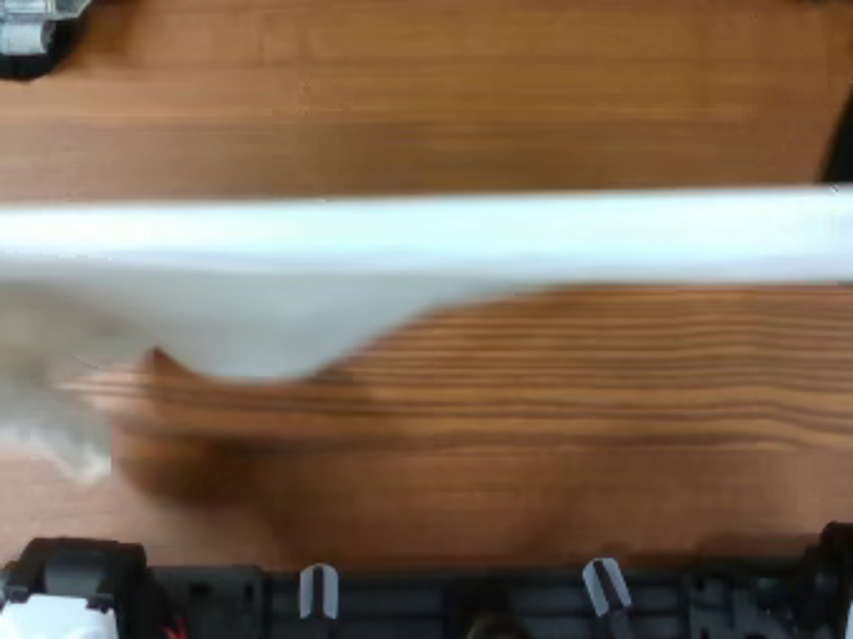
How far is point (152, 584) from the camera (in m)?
0.717
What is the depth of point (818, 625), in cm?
72.7
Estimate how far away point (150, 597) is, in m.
0.713
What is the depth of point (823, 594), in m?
0.706
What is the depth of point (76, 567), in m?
0.689
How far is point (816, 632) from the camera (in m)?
0.733
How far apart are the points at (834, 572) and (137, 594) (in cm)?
42.4
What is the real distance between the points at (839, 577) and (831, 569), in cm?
0.6
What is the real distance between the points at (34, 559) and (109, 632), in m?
0.068
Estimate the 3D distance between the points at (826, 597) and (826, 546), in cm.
3.0
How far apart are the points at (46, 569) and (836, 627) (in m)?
0.479
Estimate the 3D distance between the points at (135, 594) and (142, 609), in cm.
1.0
